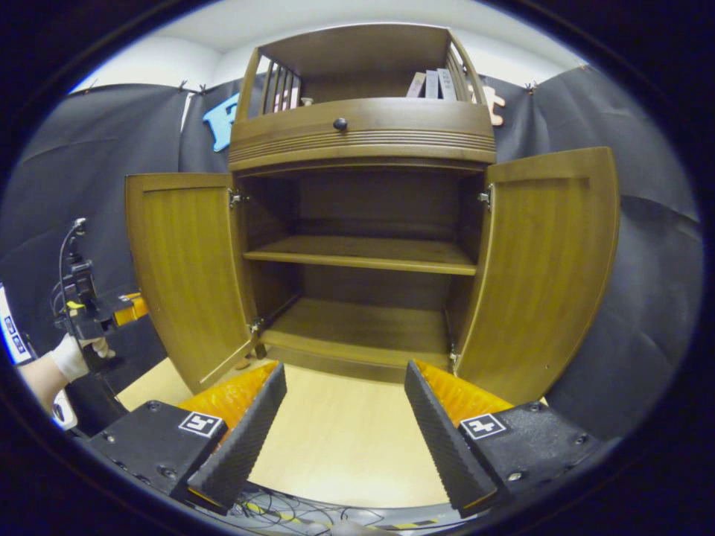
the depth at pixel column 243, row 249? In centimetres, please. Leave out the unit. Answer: 50.7
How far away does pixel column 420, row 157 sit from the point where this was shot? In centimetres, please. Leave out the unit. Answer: 36.3
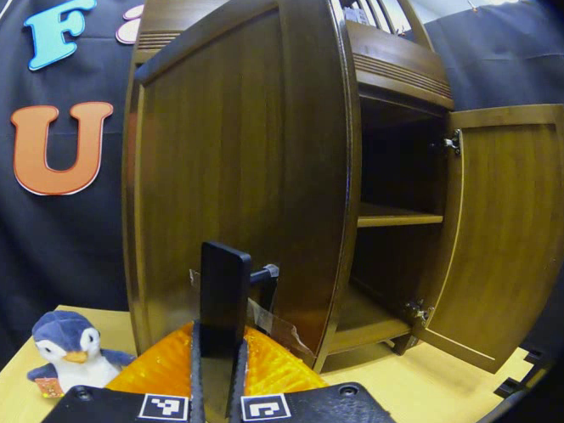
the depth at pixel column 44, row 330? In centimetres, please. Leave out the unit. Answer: 21.5
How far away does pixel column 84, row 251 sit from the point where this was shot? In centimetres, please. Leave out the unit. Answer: 60.1
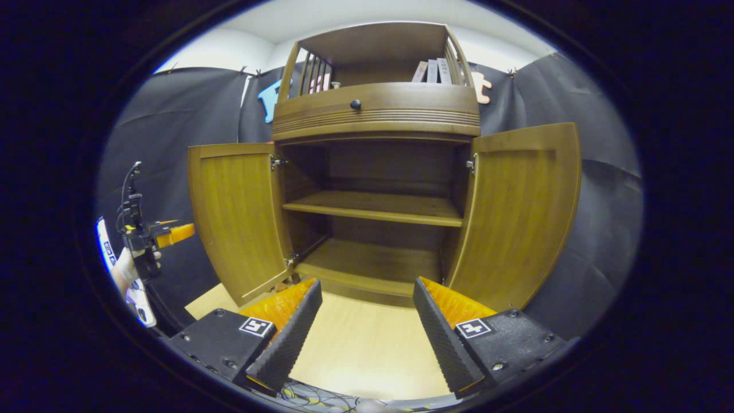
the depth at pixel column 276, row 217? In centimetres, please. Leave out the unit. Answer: 50.1
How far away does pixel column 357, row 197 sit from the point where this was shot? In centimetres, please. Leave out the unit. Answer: 61.0
